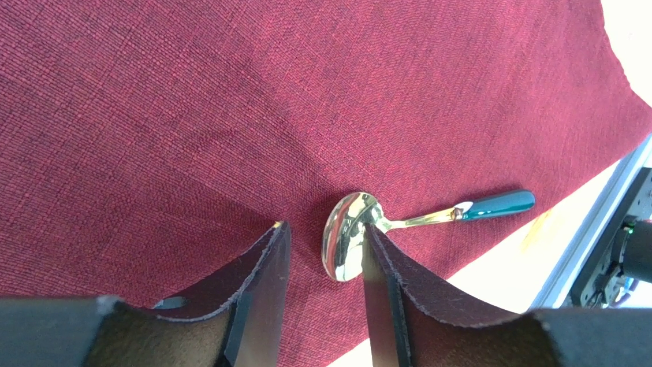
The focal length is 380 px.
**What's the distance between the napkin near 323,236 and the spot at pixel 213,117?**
6.9 centimetres

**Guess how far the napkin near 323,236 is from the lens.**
16.4 centimetres

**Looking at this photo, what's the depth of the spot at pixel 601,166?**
32.3 centimetres

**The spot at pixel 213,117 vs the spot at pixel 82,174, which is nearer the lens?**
the spot at pixel 82,174

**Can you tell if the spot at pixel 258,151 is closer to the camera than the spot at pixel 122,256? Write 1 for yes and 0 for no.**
0

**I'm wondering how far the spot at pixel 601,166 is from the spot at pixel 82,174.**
37.8 centimetres

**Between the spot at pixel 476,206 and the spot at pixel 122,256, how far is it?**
18.7 centimetres

